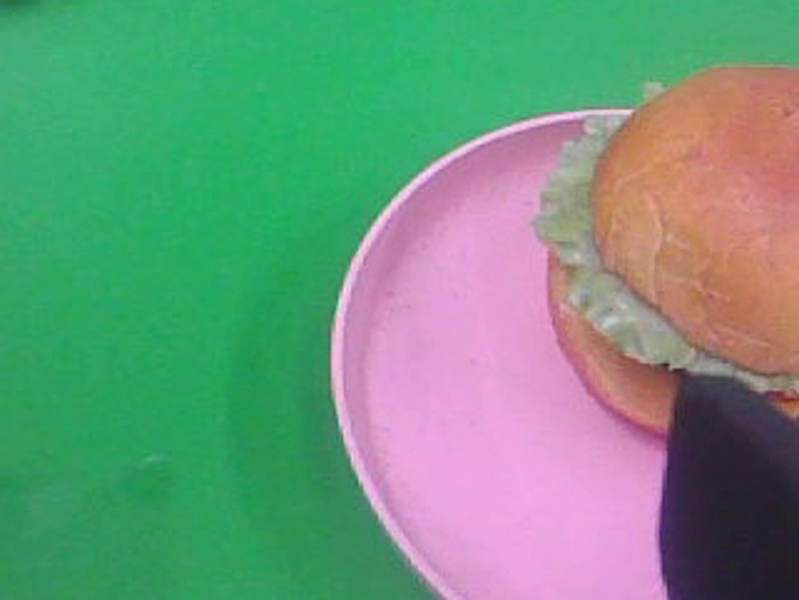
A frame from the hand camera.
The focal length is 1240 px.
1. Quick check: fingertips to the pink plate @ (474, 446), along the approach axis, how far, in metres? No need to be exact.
0.21m.
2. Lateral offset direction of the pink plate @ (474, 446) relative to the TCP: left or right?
Right.
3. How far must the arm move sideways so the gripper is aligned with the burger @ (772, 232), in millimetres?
Right 122mm.
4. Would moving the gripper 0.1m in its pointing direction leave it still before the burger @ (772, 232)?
Yes.
